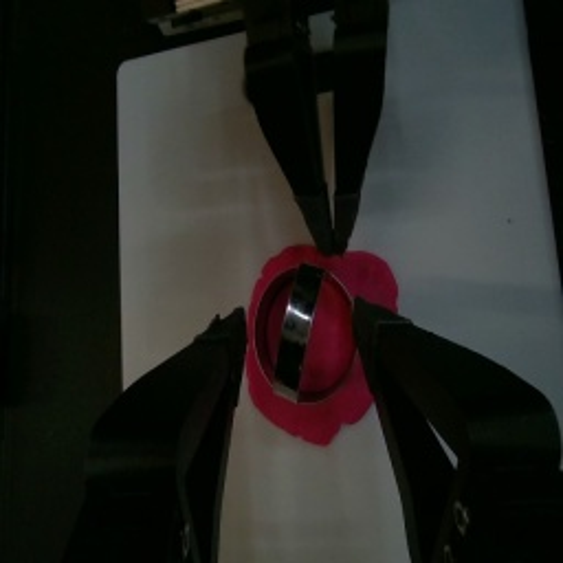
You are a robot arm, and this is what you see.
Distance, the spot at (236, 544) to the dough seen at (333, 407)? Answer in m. 0.090 m
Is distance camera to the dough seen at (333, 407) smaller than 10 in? yes
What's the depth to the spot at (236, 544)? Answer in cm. That's 21.4 cm.
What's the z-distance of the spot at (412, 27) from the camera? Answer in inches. 8.9 in or so.
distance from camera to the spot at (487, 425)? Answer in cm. Around 7.0 cm.
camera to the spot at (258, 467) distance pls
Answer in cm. I'd estimate 21.7 cm.
